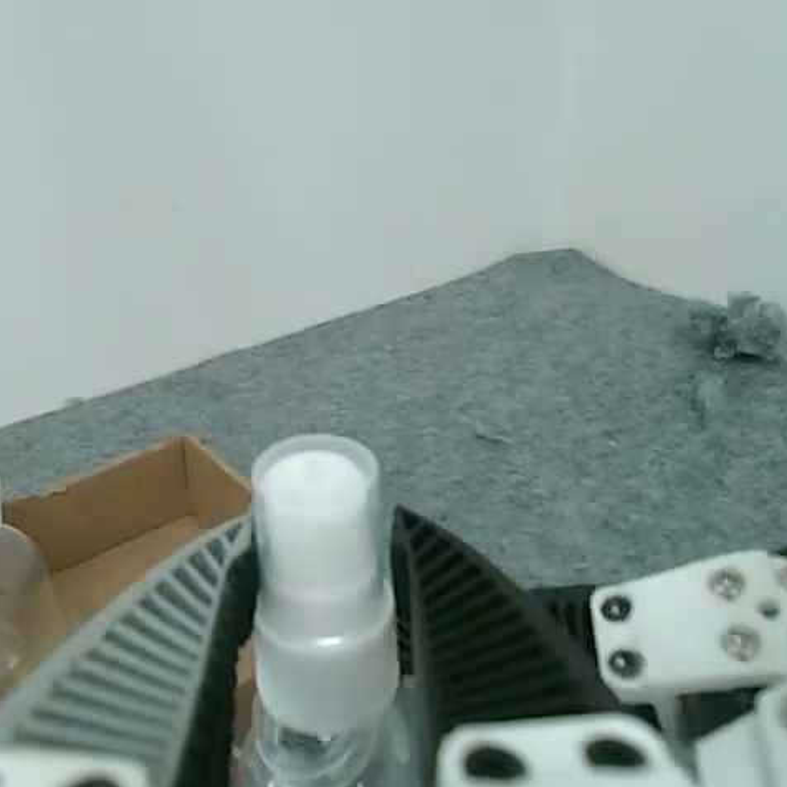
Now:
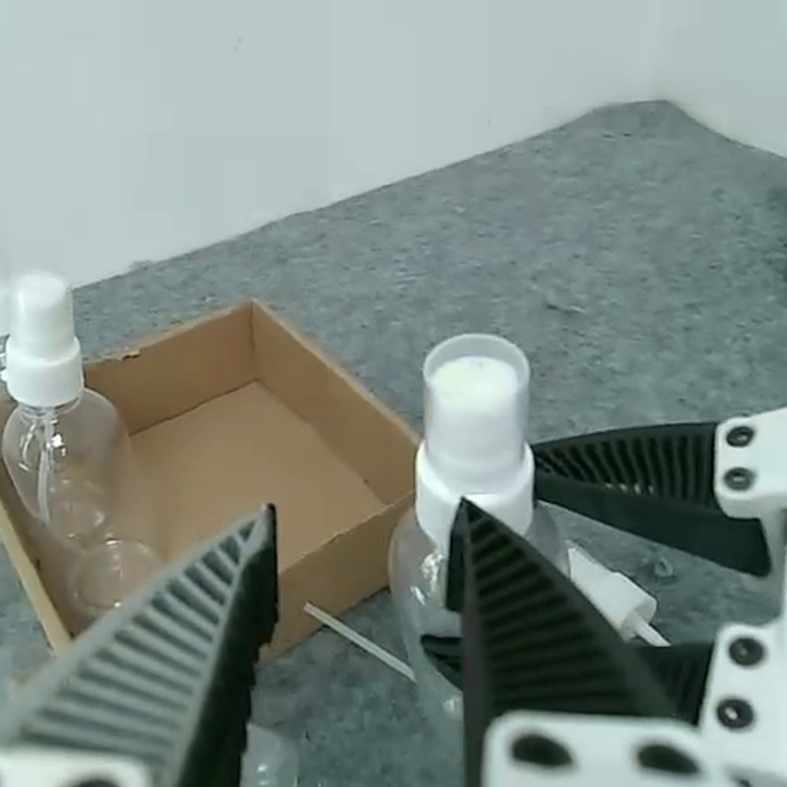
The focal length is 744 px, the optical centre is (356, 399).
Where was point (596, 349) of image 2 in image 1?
[521, 476]
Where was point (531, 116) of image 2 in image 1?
[453, 263]
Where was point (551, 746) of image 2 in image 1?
on the gripper
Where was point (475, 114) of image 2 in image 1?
[400, 261]
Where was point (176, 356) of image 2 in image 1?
[103, 491]
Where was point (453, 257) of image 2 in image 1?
[383, 390]
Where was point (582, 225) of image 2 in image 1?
[503, 360]
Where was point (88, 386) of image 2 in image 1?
[6, 522]
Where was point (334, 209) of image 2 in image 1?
[269, 346]
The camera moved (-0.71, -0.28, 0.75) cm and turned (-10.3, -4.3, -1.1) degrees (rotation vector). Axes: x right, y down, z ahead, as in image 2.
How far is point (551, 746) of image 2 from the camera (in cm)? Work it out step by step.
In image 1: it moves with the camera, so can't triangulate
Depth ≈ 8.2 cm
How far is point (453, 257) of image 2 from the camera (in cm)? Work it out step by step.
In image 1: (383, 390)
Lens distortion: small
Without the rotation = (383, 390) rotated by (10.3, 4.3, 1.1) degrees = (442, 255)
Disparity in x = 442 - 453 = -11 px
Pixels from centre = 442 - 356 = 86 px
Depth = (focal length × move right - pixels from centre × move ahead) / disparity = (744 × (-0.71) - 86 × 0.75) / (-11) = (-528.24 - 64.5) / (-11) = -592.74 / (-11) = 53.9 cm
